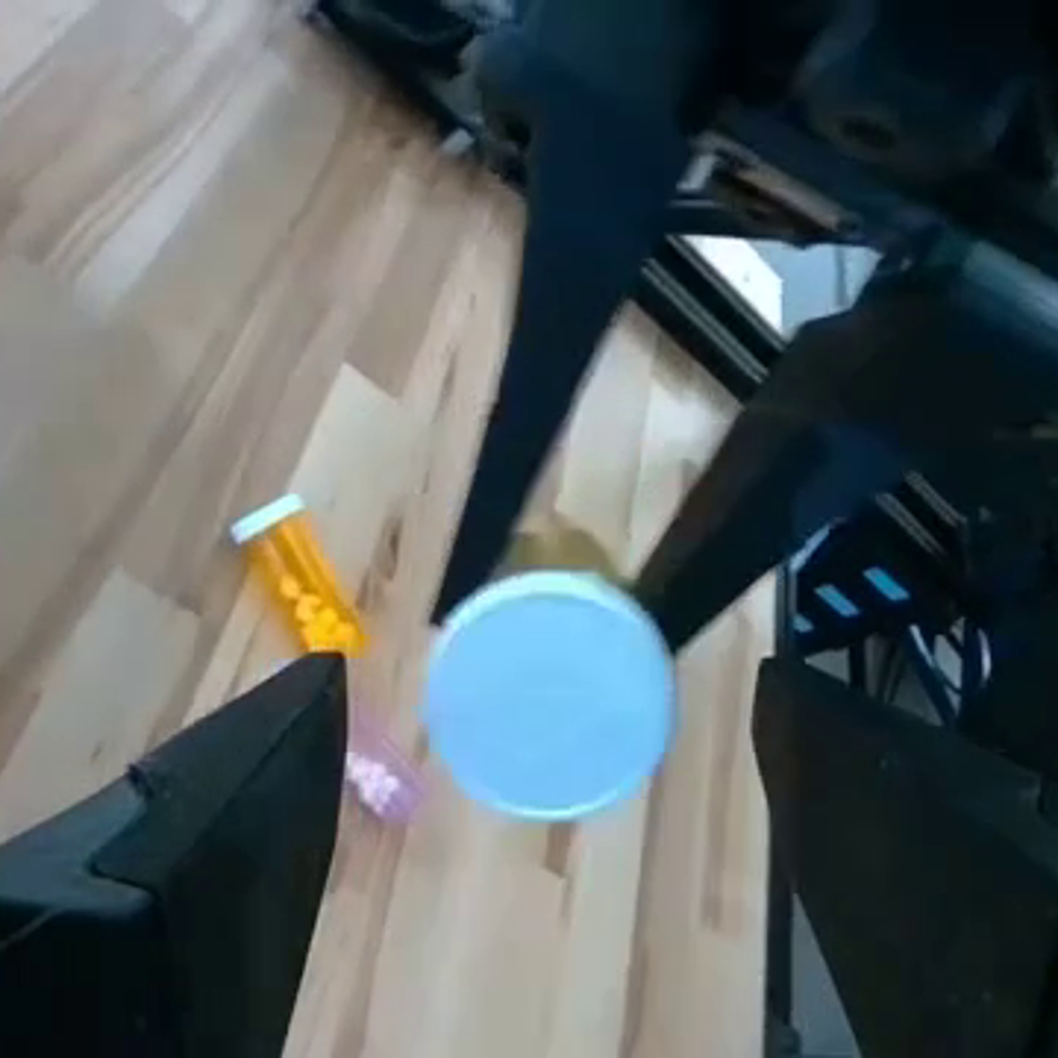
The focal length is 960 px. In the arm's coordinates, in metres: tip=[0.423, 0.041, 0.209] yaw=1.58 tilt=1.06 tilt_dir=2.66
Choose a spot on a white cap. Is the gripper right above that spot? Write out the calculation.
White cap: pixel (551, 659)
Going straight down, the gripper lands at: (570, 703)
Offset right in the image ≈ -0.007 m
Offset up in the image ≈ 0.001 m
Image right, in the arm's axes = (cos(yaw), sin(yaw)) = (cos(1.58), sin(1.58)) = (-0.009, 1.000)
Image up, in the arm's axes = (-sin(yaw), cos(yaw)) = (-1.000, -0.009)
Move = offset right * image right + offset up * image up = -0.007 * (-0.009, 1.000) + 0.001 * (-1.000, -0.009) = (-0.001, -0.007) m
Goal = tip + move = (0.423, 0.041) + (-0.001, -0.007) = (0.422, 0.034) m
Distance to move = sqrt((-0.001)^2 + (-0.007)^2) = 0.007 m
Lined up (within 0.02 m)? 0.007 < 0.02, so yes
